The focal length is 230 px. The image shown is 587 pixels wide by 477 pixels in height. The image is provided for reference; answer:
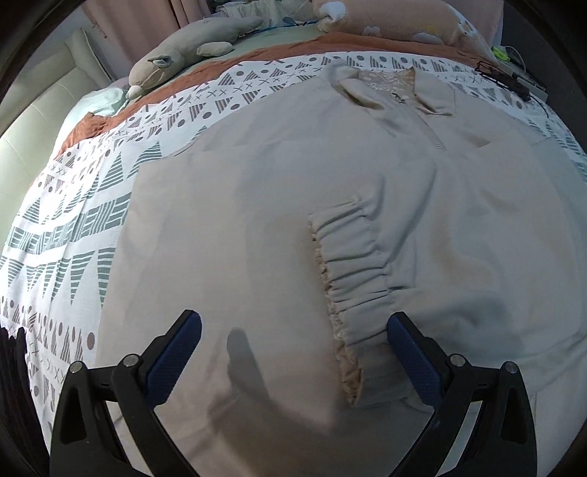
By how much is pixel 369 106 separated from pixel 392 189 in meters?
0.118

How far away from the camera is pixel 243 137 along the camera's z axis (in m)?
0.200

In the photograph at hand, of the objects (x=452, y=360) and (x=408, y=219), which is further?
(x=408, y=219)

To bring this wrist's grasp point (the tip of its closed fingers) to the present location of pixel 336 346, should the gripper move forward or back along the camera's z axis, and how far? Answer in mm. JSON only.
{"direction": "back", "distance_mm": 27}

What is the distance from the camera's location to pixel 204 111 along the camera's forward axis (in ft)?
0.905

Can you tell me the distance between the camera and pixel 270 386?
99 millimetres

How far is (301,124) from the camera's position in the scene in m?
0.190

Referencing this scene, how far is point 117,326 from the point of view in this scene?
0.419 feet

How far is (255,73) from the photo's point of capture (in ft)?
0.999

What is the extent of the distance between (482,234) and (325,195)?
0.117m

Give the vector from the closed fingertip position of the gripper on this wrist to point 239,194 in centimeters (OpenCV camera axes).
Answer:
(-3.9, -7.5, 3.3)

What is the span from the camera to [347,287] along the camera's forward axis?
10.8 cm

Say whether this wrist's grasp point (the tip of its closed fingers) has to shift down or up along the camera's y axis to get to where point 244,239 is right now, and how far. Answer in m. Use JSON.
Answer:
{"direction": "up", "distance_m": 0.040}

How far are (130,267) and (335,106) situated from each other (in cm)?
24.2

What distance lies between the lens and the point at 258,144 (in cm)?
18.8

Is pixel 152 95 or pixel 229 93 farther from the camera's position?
pixel 152 95

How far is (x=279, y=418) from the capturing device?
0.295 feet

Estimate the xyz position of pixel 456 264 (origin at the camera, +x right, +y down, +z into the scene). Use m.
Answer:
(0.098, 0.010, 0.109)

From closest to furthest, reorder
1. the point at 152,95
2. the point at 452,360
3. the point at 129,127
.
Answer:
the point at 452,360
the point at 129,127
the point at 152,95

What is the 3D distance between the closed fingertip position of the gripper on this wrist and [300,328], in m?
0.021

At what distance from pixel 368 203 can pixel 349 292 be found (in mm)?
61

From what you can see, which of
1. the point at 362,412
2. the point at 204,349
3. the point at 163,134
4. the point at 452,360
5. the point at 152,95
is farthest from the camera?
the point at 152,95

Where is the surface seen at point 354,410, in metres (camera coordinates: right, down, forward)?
(0.031, 0.080, 0.087)

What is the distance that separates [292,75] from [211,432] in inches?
16.21

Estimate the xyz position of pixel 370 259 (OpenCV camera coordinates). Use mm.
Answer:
(41, 6, 113)

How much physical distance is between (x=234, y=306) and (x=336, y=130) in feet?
0.537

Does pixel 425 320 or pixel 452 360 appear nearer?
pixel 452 360
